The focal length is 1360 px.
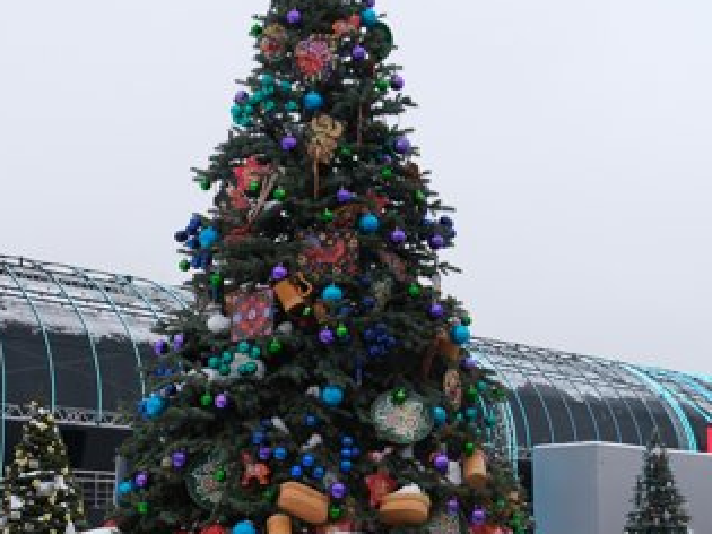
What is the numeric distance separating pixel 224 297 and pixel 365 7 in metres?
2.33

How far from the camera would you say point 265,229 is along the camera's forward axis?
938cm

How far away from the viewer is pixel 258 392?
871 cm

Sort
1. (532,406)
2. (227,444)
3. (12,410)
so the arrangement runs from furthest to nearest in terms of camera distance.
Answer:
(532,406)
(12,410)
(227,444)

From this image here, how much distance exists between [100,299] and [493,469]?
3684 cm

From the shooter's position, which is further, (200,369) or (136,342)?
(136,342)

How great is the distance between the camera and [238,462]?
858cm

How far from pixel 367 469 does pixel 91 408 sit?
34819 mm

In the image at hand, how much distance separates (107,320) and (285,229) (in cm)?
3656

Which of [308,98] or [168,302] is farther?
[168,302]

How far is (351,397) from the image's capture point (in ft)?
28.9

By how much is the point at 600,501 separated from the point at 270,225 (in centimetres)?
4263

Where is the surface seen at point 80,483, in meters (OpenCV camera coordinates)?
(-8.48, 6.64, 41.33)

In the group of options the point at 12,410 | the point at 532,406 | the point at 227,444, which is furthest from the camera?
the point at 532,406

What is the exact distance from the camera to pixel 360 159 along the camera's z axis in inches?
370

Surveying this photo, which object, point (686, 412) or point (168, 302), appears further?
point (686, 412)

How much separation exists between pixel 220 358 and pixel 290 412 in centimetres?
63

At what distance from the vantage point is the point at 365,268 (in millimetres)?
9209

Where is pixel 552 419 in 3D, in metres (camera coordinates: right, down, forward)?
(8.25, 6.41, 57.01)

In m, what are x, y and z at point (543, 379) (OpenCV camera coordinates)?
(8.13, 4.86, 58.99)

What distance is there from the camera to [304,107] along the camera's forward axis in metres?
9.37

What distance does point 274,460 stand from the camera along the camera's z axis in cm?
854

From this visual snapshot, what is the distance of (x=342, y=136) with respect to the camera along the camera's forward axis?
30.8 feet
